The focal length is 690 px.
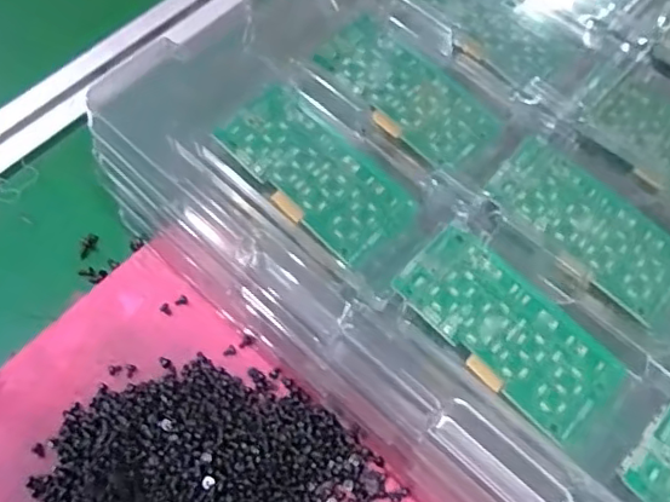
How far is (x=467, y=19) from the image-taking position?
37.1 cm

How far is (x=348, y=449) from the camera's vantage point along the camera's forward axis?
328 millimetres

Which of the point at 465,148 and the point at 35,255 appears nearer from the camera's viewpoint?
the point at 465,148

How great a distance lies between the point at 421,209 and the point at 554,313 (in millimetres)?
73

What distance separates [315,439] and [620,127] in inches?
8.34

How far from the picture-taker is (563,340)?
0.972 ft

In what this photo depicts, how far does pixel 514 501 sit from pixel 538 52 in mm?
230

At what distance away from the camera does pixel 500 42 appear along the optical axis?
14.57 inches

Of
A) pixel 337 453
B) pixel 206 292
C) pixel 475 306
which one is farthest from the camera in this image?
pixel 206 292

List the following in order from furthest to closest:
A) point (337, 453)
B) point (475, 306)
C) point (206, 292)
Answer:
point (206, 292) → point (337, 453) → point (475, 306)

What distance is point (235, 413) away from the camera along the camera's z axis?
326 mm

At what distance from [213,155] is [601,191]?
18.1cm

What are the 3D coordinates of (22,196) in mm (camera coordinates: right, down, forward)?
(-180, -31, 384)

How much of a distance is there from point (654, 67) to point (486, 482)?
0.779 ft

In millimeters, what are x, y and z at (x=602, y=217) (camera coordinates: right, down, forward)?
(122, -16, 324)

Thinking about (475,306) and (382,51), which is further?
(382,51)

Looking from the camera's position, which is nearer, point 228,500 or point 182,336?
point 228,500

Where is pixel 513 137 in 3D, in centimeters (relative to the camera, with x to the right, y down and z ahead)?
(8.6, -5.6, 34.2)

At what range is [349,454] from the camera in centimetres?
32.7

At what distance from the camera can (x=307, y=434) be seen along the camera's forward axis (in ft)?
1.07

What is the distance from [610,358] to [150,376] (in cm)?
21.2

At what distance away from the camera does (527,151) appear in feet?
1.11

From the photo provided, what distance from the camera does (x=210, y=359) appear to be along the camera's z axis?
343mm
